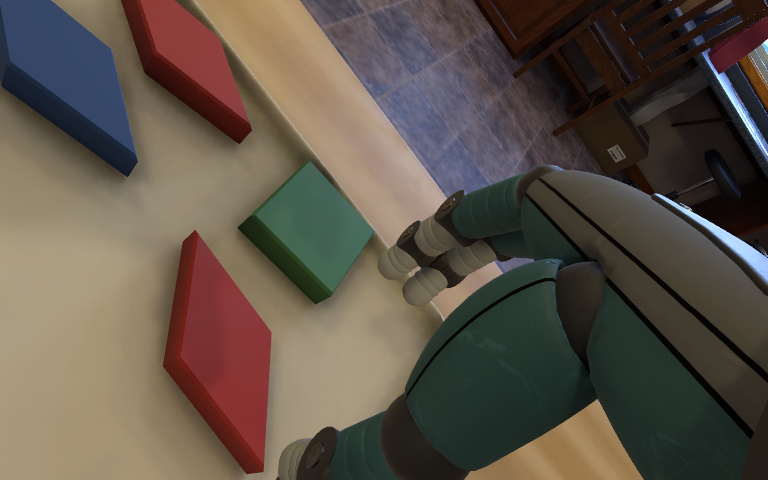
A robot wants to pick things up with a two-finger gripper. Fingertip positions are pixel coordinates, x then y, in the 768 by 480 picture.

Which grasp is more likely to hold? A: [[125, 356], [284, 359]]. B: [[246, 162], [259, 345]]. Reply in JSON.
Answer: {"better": "A", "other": "finger_hits_object"}

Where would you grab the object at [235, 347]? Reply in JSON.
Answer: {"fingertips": [[133, 345], [278, 359]]}

